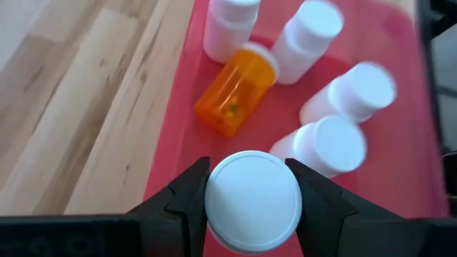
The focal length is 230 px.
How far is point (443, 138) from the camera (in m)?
0.25
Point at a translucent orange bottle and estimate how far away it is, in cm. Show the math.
Location: (226, 104)
Opposite edges: (210, 126), (267, 50)
Size in pixels = √((267 − 210)² + (126 − 50)²) = 95 px
Physical size ≈ 7.5 cm
Depth = focal length × physical size ÷ size in pixels = 230 × 7.5 ÷ 95 = 18.2 cm
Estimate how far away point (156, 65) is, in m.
0.21
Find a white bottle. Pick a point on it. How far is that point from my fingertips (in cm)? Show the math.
Where the fingertips would meet: at (251, 171), depth ≈ 11.0 cm
White bottle: at (313, 27), depth ≈ 16.8 cm
Forward = object depth − fingertip depth = 16.8 − 11.0 = 5.8 cm
Right of the fingertips ≈ 5.1 cm
Down from the fingertips ≈ -9.4 cm
Distance = √(forward² + right² + down²) = √(5.8² + 5.1² + (-9.4)²) = 12.2 cm
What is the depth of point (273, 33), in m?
0.25
